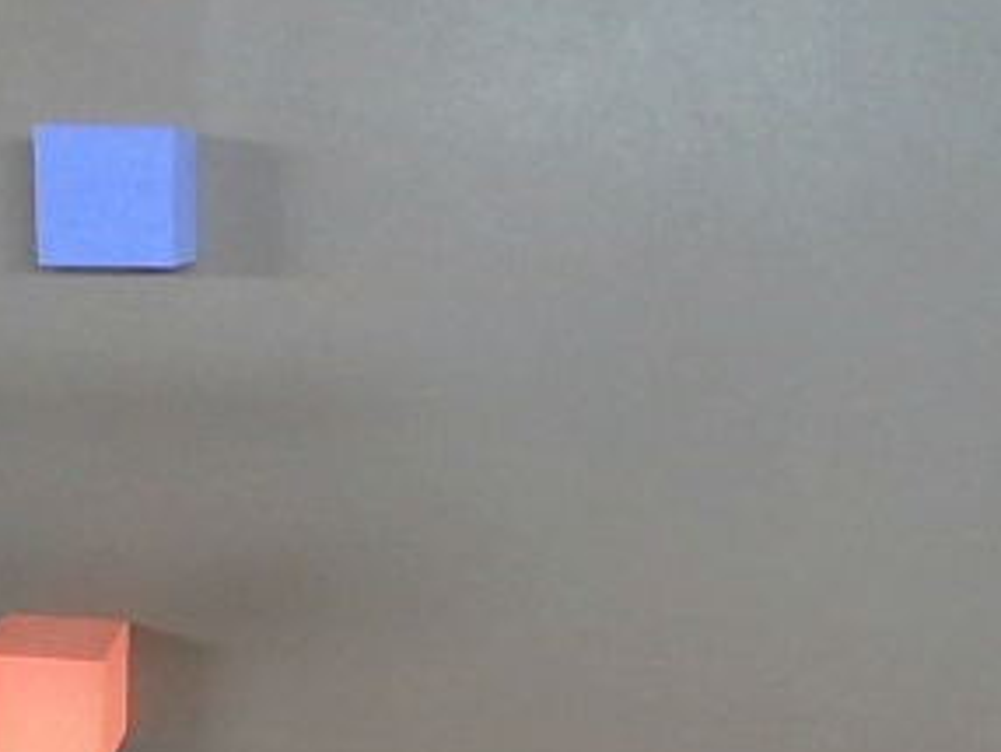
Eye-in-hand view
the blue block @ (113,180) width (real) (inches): 2.6
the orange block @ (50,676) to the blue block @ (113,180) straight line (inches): 9.0
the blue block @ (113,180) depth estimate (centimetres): 57.2
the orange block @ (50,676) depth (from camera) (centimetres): 62.5
